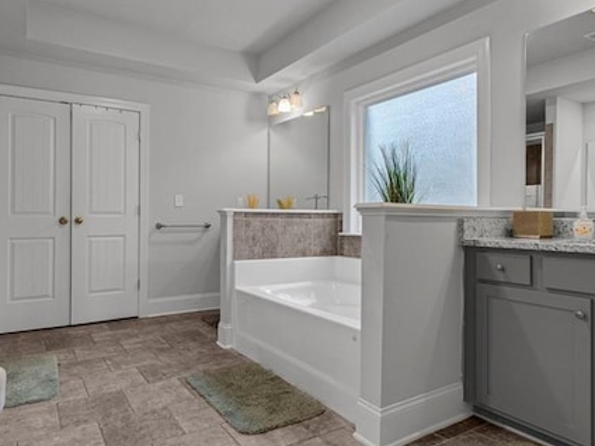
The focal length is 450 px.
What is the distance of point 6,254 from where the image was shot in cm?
379

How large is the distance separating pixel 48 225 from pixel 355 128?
283 centimetres

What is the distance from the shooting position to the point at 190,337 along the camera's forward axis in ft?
12.0

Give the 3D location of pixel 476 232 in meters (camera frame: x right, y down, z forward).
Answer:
(0.89, 0.04, 2.23)

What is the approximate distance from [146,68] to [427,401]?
145 inches

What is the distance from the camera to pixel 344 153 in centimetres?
399

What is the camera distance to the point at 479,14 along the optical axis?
9.05ft

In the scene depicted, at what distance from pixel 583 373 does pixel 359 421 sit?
918 millimetres

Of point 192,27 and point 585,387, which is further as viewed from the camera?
point 192,27

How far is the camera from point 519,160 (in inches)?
100

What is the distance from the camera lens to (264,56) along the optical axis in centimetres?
448

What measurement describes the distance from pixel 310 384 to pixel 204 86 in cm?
337

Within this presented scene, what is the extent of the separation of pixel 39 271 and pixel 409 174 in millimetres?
3244

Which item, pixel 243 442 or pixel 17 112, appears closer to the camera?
pixel 243 442

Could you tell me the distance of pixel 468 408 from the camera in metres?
2.20

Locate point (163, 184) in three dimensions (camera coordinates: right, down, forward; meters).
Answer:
(-1.34, -0.39, 4.48)

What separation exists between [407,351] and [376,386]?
21cm

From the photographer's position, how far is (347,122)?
12.9 feet

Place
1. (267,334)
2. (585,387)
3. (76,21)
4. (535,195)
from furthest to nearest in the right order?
(76,21), (267,334), (535,195), (585,387)

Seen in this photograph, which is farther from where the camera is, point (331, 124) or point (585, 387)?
point (331, 124)

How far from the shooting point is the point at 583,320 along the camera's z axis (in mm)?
1745

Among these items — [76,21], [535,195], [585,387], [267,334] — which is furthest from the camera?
[76,21]

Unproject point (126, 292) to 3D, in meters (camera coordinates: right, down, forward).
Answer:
(-1.64, 0.67, 4.30)
